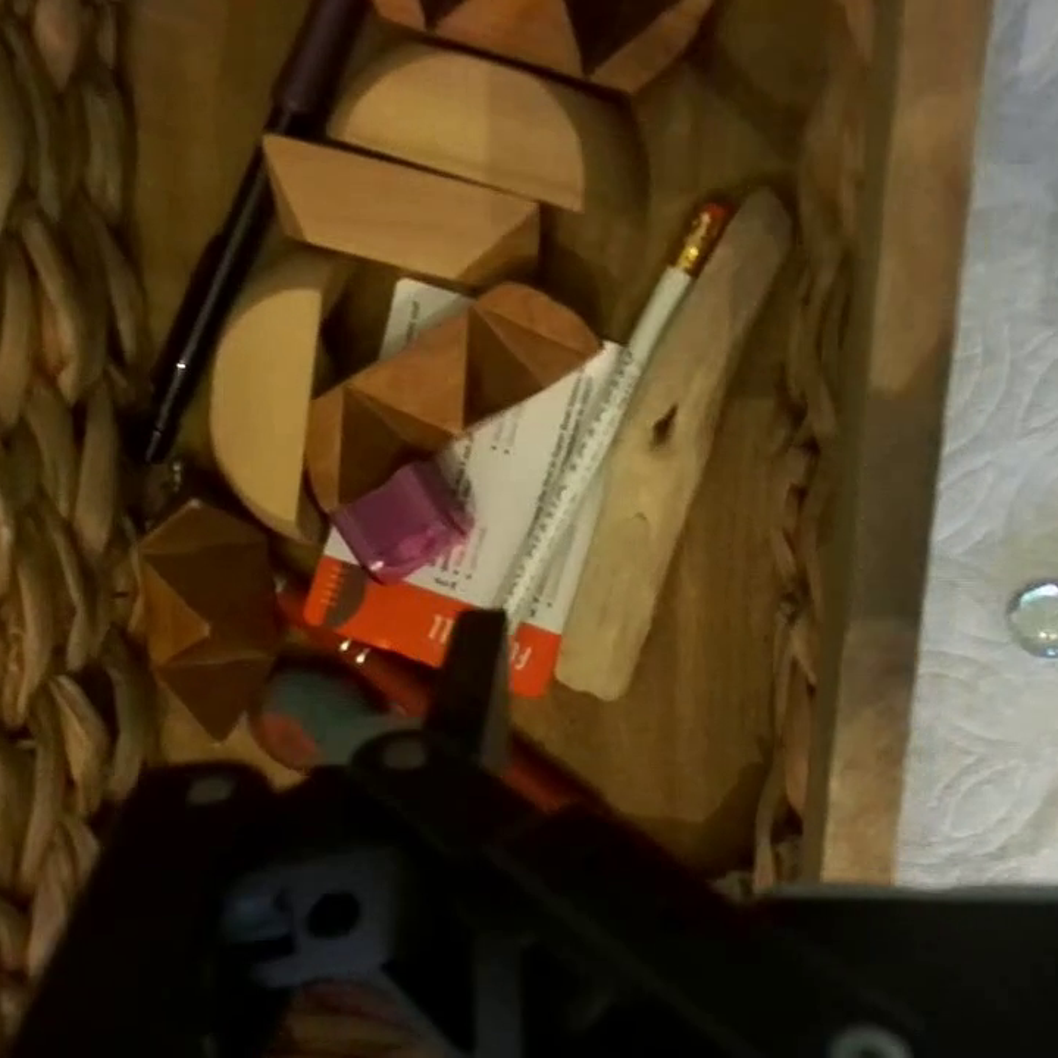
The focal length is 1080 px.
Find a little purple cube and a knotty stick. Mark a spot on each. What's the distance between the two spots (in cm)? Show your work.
Little purple cube: pixel (403, 519), depth ≈ 25.1 cm
Knotty stick: pixel (651, 515), depth ≈ 25.4 cm
Gap in the image plane ≈ 5.8 cm
Depth gap = 25.4 − 25.1 = 0.3 cm
Distance = √(gap in the image plane² + depth gap²) = √(5.8² + 0.3²) = 5.8 cm
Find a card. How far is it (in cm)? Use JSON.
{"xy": [513, 487], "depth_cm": 26.0}
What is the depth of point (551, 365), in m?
0.240
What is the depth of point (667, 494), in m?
0.253
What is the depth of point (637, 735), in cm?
27.9
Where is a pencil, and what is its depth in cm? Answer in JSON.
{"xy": [660, 326], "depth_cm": 24.6}
